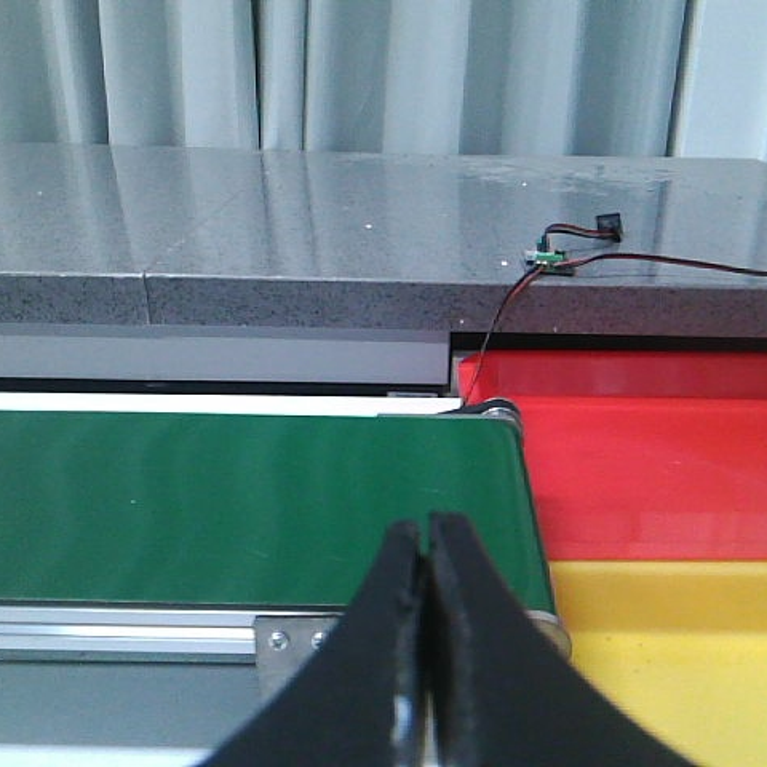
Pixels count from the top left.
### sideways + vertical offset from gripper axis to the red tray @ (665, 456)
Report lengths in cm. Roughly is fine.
16cm right, 17cm down

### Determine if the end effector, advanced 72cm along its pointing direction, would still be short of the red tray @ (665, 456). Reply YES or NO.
NO

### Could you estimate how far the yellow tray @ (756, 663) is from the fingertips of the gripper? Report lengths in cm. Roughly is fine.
about 30cm

